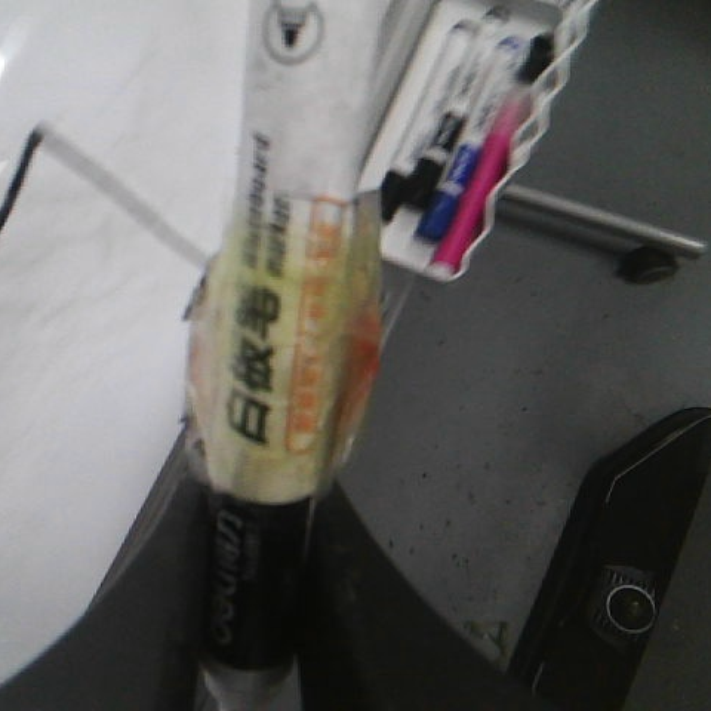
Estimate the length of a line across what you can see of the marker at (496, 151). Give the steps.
True size ≈ 16.0 cm
Endpoints: (441, 276), (549, 35)
Size in the image = √((549 - 441)² + (276 - 35)²) = 264 px
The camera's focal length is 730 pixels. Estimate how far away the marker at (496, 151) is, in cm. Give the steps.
Depth = focal length × true size / size in the image = 730 × 16.0 / 264 = 44.2 cm
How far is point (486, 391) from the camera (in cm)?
104.9
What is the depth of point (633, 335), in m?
1.026
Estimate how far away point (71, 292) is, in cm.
23.5
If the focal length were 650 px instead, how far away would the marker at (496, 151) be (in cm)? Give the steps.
Depth = focal length × true size / size in the image = 650 × 16.0 / 264 = 39.4 cm
